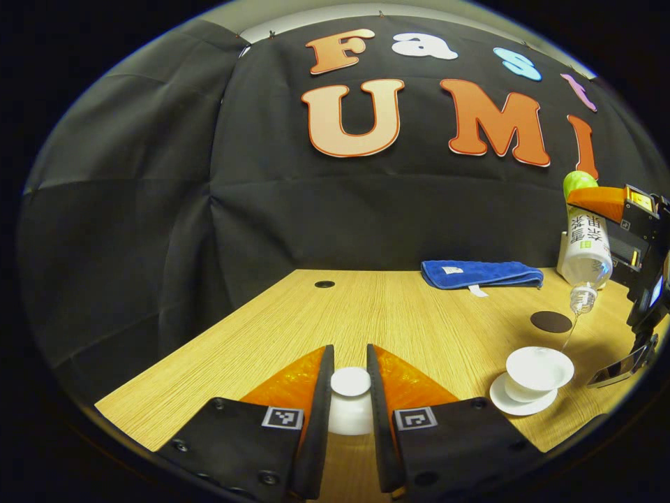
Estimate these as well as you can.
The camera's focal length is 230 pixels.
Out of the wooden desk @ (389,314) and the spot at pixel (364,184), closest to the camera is the wooden desk @ (389,314).
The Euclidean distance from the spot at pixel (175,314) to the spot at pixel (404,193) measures 775 millimeters.
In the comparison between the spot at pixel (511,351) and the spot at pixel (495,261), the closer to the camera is the spot at pixel (511,351).
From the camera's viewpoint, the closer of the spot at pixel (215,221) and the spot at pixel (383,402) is the spot at pixel (383,402).
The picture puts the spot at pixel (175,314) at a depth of 490 millimeters.
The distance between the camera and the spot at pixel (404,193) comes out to 617 millimeters.
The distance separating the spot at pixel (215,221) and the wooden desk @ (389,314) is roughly 615 millimeters.
